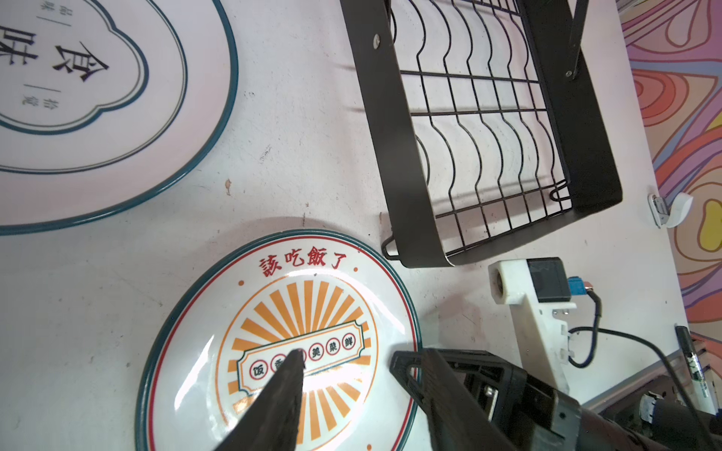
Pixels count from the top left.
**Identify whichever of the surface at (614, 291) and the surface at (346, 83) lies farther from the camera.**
surface at (614, 291)

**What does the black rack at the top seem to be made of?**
It seems to be made of metal.

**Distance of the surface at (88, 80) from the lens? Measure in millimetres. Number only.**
152

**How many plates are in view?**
There are two plates in view.

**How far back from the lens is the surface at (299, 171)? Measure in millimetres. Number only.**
200

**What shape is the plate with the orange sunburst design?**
Round

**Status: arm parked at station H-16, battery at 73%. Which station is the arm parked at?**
Station H-16

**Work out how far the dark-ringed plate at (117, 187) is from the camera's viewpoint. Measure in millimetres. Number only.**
150

